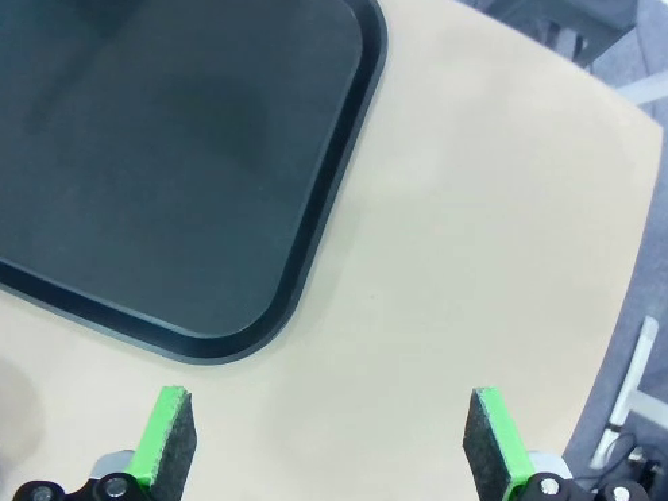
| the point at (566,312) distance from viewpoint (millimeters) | 328 |
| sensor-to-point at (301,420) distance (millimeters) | 306 |
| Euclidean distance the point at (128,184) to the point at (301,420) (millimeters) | 187 |
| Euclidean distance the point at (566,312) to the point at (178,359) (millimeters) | 270 |
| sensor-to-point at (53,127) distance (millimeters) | 275 |
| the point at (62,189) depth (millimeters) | 278 |
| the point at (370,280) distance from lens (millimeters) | 308 |
